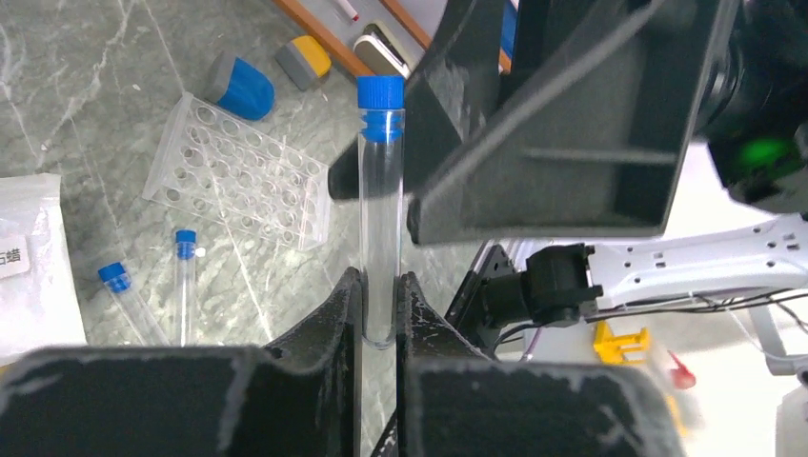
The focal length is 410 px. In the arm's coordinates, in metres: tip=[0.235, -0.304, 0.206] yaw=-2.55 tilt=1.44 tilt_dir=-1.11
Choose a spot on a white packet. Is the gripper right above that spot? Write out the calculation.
White packet: pixel (40, 318)
Spot straight below the gripper: (386, 279)
Offset right in the image ≈ -0.082 m
Offset up in the image ≈ 0.001 m
Image right, in the arm's axes = (cos(yaw), sin(yaw)) = (cos(-2.55), sin(-2.55)) = (-0.830, -0.558)
Image up, in the arm's axes = (-sin(yaw), cos(yaw)) = (0.558, -0.830)
Move = offset right × image right + offset up × image up = -0.082 × (-0.830, -0.558) + 0.001 × (0.558, -0.830) = (0.069, 0.045) m
Target = tip + move = (0.235, -0.304) + (0.069, 0.045) = (0.304, -0.259) m
Distance to move = √(0.069² + 0.045²) = 0.082 m
Lined up (within 0.02 m)? 0.082 ≥ 0.02, so no
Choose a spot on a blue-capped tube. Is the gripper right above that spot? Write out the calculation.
Blue-capped tube: pixel (379, 88)
Spot straight below the gripper: (386, 279)
Offset right in the image ≈ -0.047 m
Offset up in the image ≈ 0.024 m
Image right, in the arm's axes = (cos(yaw), sin(yaw)) = (cos(-2.55), sin(-2.55)) = (-0.830, -0.558)
Image up, in the arm's axes = (-sin(yaw), cos(yaw)) = (0.558, -0.830)
Move = offset right × image right + offset up × image up = -0.047 × (-0.830, -0.558) + 0.024 × (0.558, -0.830) = (0.052, 0.006) m
Target = tip + move = (0.235, -0.304) + (0.052, 0.006) = (0.287, -0.298) m
Distance to move = √(0.052² + 0.006²) = 0.052 m
Lined up (within 0.02 m)? 0.052 ≥ 0.02, so no
